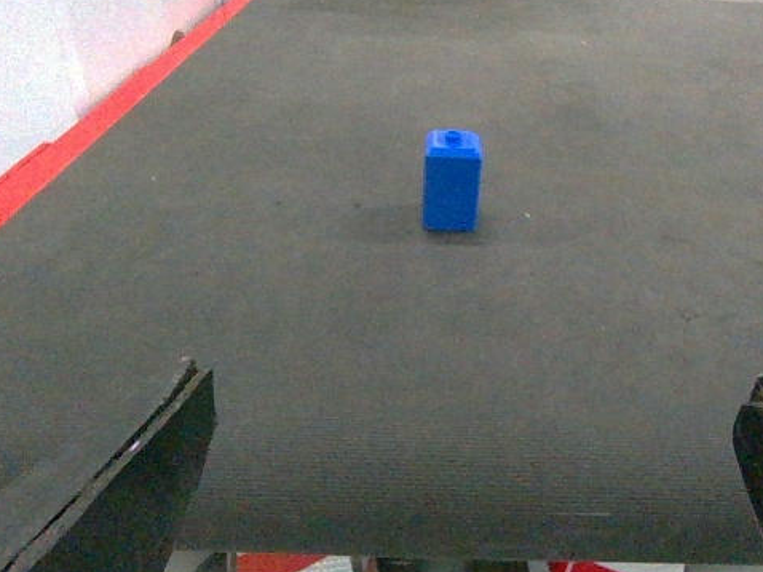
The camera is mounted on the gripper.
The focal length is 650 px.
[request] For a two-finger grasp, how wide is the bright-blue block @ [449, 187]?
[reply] A gripper closing on the bright-blue block @ [449, 187] needs an opening of about 0.044 meters.
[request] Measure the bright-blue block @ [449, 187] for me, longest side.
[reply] Judging from the image, the bright-blue block @ [449, 187] is about 0.084 meters long.
